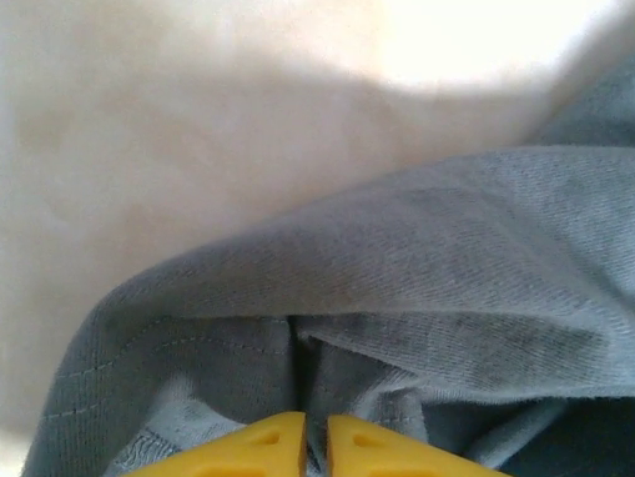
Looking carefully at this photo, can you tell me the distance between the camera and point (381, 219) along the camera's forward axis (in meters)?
0.094

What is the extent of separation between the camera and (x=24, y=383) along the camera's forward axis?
0.096 m

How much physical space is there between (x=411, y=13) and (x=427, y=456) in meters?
0.093

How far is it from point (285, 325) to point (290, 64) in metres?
0.054

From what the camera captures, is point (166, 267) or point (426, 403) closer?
point (166, 267)

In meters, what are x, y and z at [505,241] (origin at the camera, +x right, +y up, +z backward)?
(0.036, -0.001, -0.094)

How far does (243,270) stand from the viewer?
0.089 meters

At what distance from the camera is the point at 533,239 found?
0.100 metres

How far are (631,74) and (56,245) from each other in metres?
0.143

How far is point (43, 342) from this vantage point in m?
0.095

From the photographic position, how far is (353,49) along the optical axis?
0.109 meters

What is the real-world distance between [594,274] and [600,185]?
2.0 cm

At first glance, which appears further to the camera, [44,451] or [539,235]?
[539,235]

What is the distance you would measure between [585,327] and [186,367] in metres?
0.078

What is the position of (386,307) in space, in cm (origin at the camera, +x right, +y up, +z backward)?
(1.3, -1.3, -9.1)

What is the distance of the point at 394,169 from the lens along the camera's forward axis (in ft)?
0.391

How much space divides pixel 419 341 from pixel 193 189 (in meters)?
0.055

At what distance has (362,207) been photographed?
0.317 feet

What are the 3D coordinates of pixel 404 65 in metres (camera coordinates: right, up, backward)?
(0.020, 0.040, -0.115)

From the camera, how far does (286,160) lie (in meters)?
0.108
